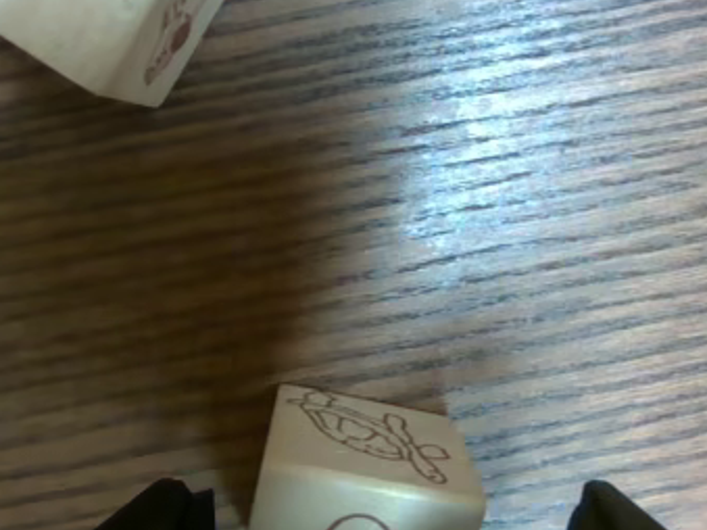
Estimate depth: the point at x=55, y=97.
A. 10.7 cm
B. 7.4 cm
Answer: A. 10.7 cm
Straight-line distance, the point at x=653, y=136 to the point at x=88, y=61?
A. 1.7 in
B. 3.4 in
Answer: B. 3.4 in
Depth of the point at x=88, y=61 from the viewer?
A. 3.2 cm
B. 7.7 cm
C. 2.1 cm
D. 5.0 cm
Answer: B. 7.7 cm
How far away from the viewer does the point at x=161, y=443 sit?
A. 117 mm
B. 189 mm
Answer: A. 117 mm
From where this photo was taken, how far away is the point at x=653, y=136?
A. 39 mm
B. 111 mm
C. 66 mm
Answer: B. 111 mm
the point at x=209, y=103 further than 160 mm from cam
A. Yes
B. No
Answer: B. No
